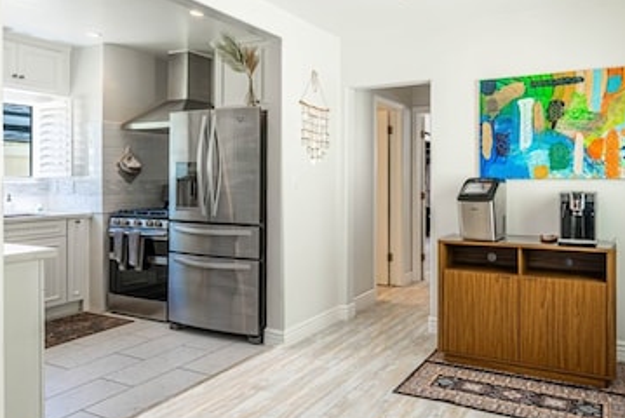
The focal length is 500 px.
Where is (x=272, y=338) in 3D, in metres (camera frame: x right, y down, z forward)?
(-0.26, 0.94, 3.84)

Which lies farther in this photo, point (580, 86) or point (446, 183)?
point (446, 183)

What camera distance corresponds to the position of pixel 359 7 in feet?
11.5

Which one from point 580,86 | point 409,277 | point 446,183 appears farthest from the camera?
point 409,277

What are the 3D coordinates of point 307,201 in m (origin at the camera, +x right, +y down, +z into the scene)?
(-0.02, -0.07, 4.01)

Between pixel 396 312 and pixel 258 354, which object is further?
pixel 396 312

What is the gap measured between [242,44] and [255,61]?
0.24 metres

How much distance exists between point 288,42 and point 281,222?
4.39 ft

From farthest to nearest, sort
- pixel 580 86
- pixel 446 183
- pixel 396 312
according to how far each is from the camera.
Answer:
1. pixel 396 312
2. pixel 446 183
3. pixel 580 86

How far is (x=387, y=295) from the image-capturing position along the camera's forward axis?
5241 millimetres

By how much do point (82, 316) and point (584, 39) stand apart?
15.7 feet

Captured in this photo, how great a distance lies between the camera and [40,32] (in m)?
4.69

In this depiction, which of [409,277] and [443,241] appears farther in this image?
[409,277]

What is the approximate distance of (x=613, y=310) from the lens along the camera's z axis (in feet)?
8.69

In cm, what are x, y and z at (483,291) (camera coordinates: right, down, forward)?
(110, 53, 309)

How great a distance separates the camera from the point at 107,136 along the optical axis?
5.04 m

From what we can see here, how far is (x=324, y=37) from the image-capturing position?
4.13 meters

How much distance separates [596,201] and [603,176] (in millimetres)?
204

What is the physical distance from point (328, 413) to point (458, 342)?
1.02m

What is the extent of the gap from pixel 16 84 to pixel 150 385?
3143mm

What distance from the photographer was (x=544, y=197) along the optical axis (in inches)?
130

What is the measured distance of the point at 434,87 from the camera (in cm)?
378

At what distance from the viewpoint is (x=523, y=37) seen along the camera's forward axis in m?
3.34
